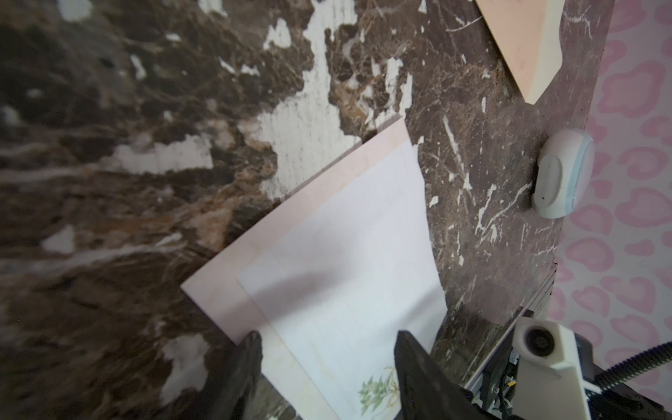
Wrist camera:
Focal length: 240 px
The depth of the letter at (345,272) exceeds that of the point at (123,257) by 5.4cm.
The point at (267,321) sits 9.8cm from the camera.
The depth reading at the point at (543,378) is 18.2cm.
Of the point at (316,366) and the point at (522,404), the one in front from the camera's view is the point at (316,366).
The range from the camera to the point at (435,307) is 19.3cm.
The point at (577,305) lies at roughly 54.9cm from the camera.
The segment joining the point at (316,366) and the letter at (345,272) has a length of 4.8cm.
